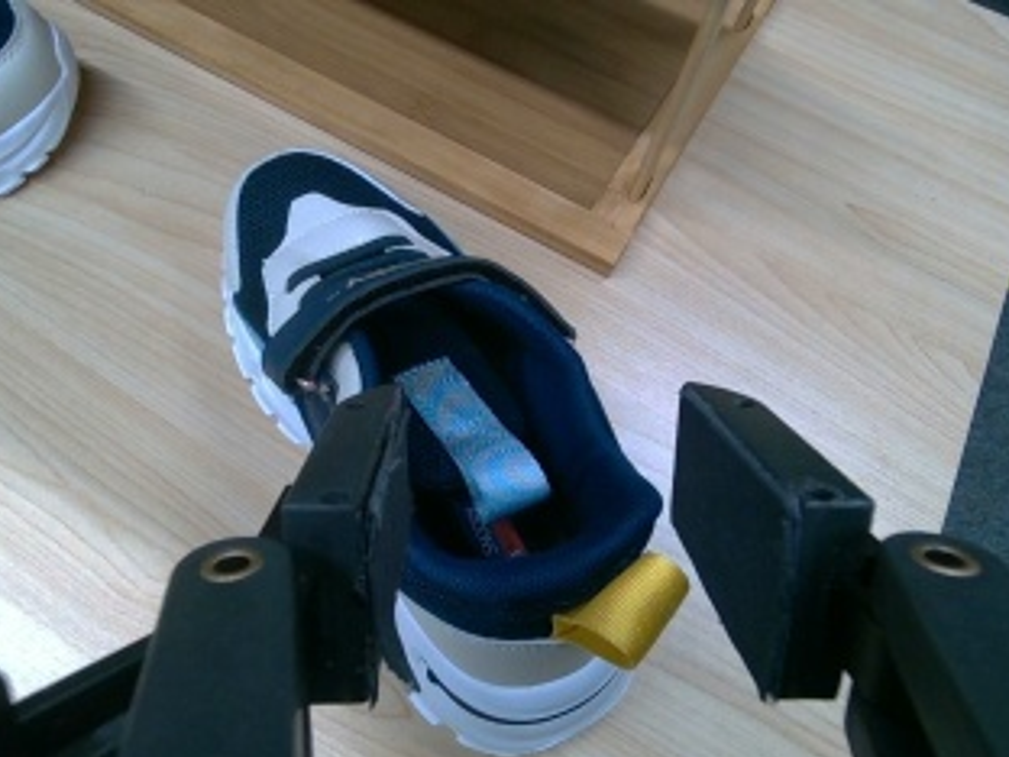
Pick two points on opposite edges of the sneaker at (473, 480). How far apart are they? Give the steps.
Real size ~ 21.1 cm
Edges: (308, 153), (594, 719)
Apparent size = sqrt((594 - 308)**2 + (719 - 153)**2) = 634 px
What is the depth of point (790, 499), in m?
0.074
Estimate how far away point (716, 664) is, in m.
0.239
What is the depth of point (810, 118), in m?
0.352
